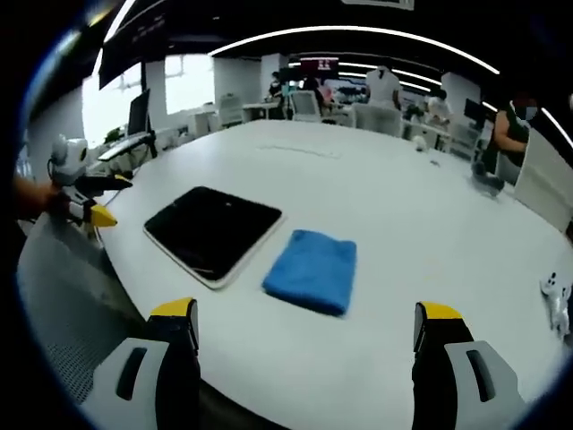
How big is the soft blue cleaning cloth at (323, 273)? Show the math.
Physical size ≈ 8.7 cm
Edges: (276, 261), (352, 281)
Apparent size = √((352 - 276)² + (281 - 261)²) = 79 px
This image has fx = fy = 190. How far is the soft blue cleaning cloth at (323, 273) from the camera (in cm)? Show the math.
Depth = focal length · physical size / apparent size = 190 · 8.7 / 79 = 20.9 cm
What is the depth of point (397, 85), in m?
1.657
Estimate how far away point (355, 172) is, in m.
0.448
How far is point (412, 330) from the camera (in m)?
0.146
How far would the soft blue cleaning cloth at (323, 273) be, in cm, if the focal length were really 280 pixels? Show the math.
Depth = focal length · physical size / apparent size = 280 · 8.7 / 79 = 30.8 cm
